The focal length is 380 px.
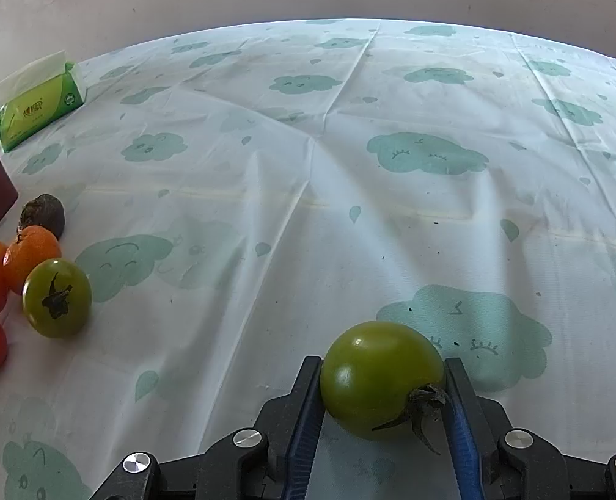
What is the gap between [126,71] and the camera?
1.538 feet

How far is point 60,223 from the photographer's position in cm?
21.3

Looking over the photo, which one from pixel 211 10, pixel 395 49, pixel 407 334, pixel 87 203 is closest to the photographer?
pixel 407 334

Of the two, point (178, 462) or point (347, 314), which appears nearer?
point (178, 462)

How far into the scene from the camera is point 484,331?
12.6 cm

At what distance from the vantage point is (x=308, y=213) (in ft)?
0.609

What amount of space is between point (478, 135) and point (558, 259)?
0.111 metres

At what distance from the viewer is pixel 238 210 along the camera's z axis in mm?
197

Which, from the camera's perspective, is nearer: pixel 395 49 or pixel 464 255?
pixel 464 255

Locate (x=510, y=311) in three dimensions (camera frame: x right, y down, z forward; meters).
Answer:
(0.078, 0.024, 0.130)

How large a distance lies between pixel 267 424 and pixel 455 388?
0.170 ft

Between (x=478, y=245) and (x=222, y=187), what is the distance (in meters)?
0.143

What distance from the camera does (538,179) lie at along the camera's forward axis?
0.187 metres

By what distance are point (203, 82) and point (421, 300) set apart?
1.077 feet

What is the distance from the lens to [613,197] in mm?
171

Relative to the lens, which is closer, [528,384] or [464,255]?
[528,384]

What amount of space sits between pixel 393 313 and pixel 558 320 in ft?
0.227

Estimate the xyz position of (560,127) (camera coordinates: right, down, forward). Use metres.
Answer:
(0.185, -0.097, 0.227)

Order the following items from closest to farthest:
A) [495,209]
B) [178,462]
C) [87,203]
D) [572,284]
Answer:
[178,462]
[572,284]
[495,209]
[87,203]

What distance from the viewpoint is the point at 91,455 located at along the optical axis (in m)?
0.116

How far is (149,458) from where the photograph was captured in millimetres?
72

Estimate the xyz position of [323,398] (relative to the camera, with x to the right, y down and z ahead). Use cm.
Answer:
(0.4, 4.4, 10.6)

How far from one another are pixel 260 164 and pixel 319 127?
5.2 cm
